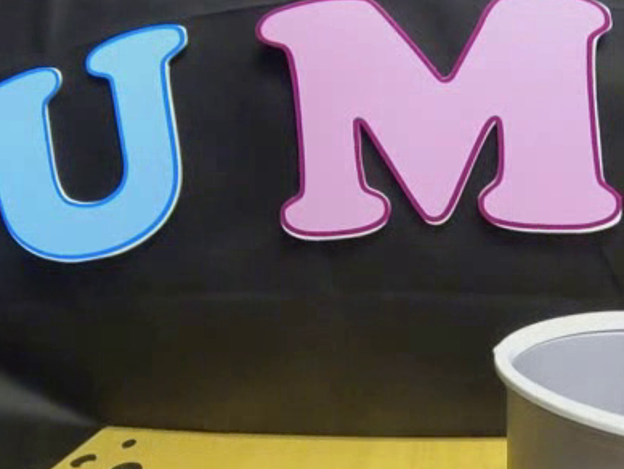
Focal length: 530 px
Q: how about pixel (554, 105), is it farther than 20 centimeters from the camera
A: Yes
Q: how about pixel (608, 448), is it farther than 30 centimeters from the camera
A: No
Q: how about pixel (305, 84), is it farther than 110 centimeters from the camera
A: No
Q: how about pixel (286, 407), is it farther than 90 centimeters from the camera
A: No
Q: how about pixel (433, 228), is it farther than 20 centimeters from the camera
A: Yes
Q: how about pixel (522, 379), is it farther than 50 centimeters from the camera
A: No
